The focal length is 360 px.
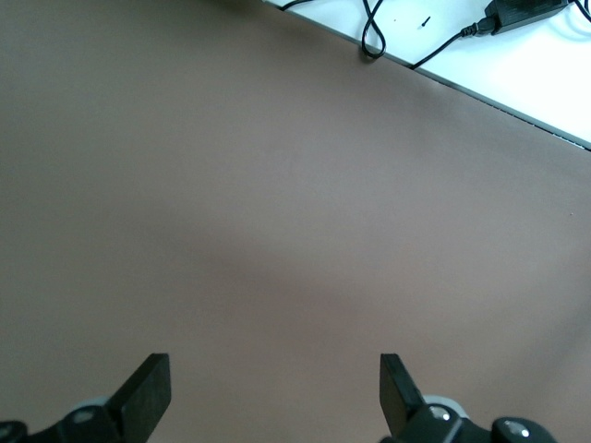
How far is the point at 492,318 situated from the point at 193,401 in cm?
50.8

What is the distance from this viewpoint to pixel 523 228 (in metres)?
0.572

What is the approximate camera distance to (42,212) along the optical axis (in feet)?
1.874

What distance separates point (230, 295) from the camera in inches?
22.71

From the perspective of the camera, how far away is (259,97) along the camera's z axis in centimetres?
56.3

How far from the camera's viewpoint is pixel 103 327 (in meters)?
0.580

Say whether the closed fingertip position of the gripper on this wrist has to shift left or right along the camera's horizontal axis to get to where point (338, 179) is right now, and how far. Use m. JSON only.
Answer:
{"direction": "right", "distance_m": 0.074}

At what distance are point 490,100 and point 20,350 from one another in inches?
33.99

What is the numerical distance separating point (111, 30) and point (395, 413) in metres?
0.660

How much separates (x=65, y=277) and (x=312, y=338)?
0.414m

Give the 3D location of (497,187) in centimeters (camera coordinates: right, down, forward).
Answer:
(31.8, -6.0, 56.9)

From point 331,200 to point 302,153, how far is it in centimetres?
8.8

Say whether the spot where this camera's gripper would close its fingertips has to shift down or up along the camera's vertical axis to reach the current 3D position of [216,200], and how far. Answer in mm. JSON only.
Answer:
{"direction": "up", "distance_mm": 102}

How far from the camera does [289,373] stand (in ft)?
1.911

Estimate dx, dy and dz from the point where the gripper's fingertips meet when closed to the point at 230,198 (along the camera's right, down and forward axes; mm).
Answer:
(-98, -105, 405)

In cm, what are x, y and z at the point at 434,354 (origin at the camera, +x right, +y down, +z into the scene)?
(22.2, 21.1, 58.1)

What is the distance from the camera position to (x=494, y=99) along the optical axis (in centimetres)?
56.6

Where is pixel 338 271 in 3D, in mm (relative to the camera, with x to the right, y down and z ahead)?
(64, 74, 575)

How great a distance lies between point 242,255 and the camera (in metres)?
0.574

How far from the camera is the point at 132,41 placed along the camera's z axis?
22.01 inches

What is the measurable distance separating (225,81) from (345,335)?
448 millimetres

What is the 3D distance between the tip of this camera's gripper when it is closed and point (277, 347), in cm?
43.9
